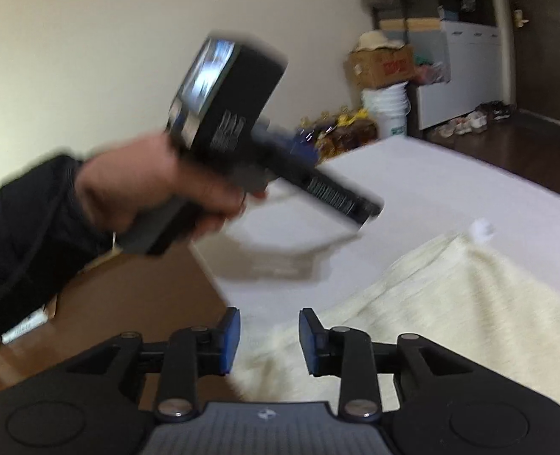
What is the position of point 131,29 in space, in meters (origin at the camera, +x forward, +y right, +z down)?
(1.229, -0.723, -1.002)

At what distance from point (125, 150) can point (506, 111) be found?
3185mm

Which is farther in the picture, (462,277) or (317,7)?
(317,7)

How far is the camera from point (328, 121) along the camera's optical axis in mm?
1790

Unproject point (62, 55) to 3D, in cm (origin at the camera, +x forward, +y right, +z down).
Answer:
(111.2, -105.2, -86.8)

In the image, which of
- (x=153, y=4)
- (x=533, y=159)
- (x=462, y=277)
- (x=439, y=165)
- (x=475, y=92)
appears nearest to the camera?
(x=462, y=277)

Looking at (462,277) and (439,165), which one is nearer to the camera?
(462,277)

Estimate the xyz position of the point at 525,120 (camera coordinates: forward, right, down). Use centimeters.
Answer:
(221.8, 234.3, -105.7)

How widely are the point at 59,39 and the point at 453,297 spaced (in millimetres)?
1775

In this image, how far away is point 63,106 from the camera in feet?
4.058

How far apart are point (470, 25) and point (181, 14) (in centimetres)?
216.2

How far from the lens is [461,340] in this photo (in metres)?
0.189

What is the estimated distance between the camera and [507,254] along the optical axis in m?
0.245

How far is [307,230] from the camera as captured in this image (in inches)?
13.38

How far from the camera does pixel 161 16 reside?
126.6 centimetres

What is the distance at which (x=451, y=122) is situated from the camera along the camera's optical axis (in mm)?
2078

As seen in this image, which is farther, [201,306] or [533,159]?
[533,159]

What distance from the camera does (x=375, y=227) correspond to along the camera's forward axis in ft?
1.050

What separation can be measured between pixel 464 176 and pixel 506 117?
109.08 inches

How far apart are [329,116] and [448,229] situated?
5.774ft

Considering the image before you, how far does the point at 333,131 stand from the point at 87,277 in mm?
1668

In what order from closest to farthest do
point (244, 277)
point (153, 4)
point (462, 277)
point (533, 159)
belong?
1. point (462, 277)
2. point (244, 277)
3. point (153, 4)
4. point (533, 159)

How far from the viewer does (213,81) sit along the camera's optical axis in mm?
162
